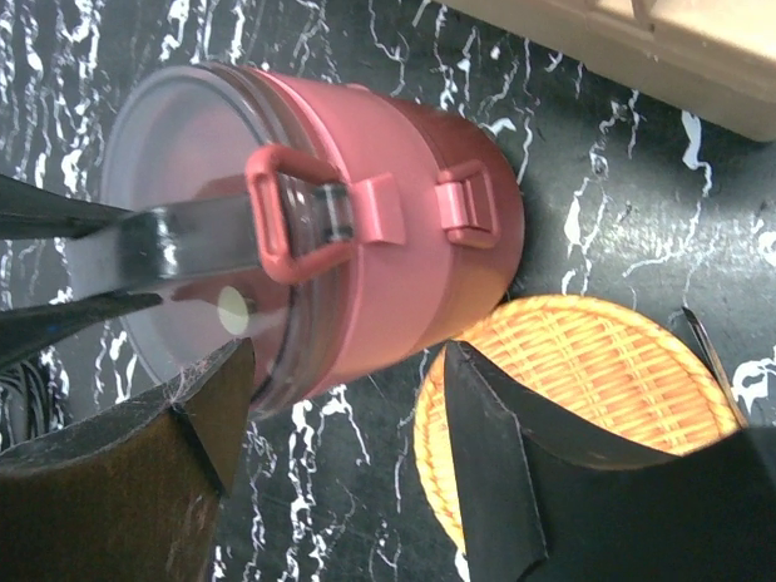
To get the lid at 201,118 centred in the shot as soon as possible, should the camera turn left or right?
Left.
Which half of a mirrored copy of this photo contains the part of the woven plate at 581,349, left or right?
Left.
